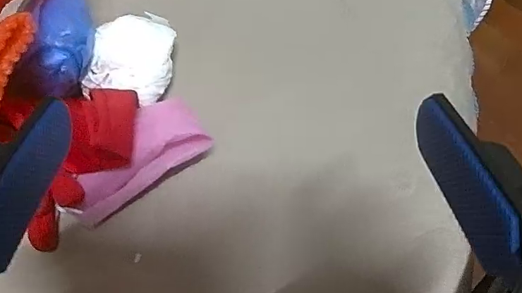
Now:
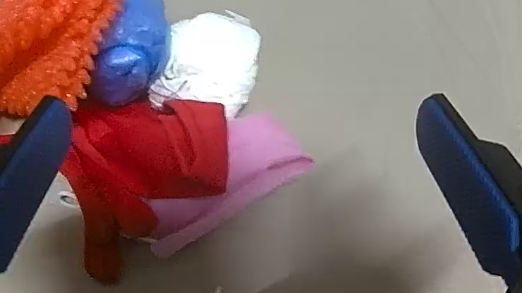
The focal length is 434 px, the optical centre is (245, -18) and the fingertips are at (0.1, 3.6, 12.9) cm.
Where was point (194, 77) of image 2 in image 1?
[115, 71]
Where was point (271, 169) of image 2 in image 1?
[170, 145]
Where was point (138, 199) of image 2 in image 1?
[69, 176]
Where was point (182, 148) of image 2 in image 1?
[93, 127]
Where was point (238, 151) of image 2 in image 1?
[145, 130]
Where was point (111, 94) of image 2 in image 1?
[48, 90]
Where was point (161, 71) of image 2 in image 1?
[87, 67]
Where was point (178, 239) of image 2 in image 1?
[101, 209]
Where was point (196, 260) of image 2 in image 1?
[120, 230]
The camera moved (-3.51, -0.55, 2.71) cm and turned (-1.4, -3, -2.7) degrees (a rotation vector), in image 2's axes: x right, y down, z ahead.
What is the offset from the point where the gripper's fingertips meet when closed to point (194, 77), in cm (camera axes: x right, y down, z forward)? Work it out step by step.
In image 1: (115, 71)
Lens distortion: too large to triangulate
Depth ≈ 19.2 cm
Right of the camera = (x - centre x) × depth / focal length = (194 - 245) × 19.2 / 434 = -2.3 cm
Down from the camera = (y - centre y) × depth / focal length = (77 - (-18)) × 19.2 / 434 = 4.2 cm
Offset = (right, down, depth) - fingertips = (-2.3, 4.2, 19.2) - (0.1, 3.6, 12.9) = (-2.4, 0.6, 6.3) cm
Is that point where the fingertips would close? no
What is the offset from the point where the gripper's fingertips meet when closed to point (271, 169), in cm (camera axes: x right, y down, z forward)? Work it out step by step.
In image 1: (170, 145)
Lens distortion: too large to triangulate
Depth ≈ 16.3 cm
Right of the camera ≈ 1.1 cm
Down from the camera ≈ 7.5 cm
Offset = (right, down, depth) - fingertips = (1.1, 7.5, 16.3) - (0.1, 3.6, 12.9) = (1.0, 3.9, 3.4) cm
Is that point where the fingertips would close? no
